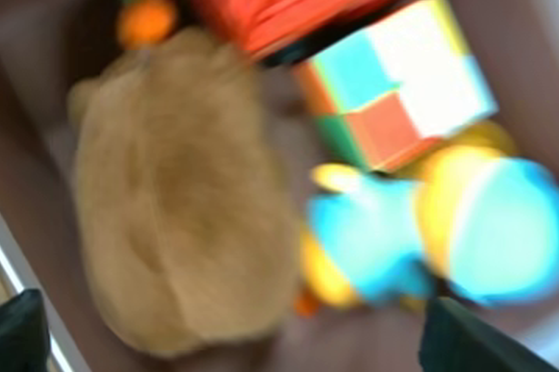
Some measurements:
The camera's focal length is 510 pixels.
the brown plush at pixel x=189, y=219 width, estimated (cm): 7
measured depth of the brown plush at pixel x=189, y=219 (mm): 158
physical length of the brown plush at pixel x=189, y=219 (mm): 104
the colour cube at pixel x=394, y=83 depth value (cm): 20
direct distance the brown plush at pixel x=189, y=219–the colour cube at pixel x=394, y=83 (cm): 10
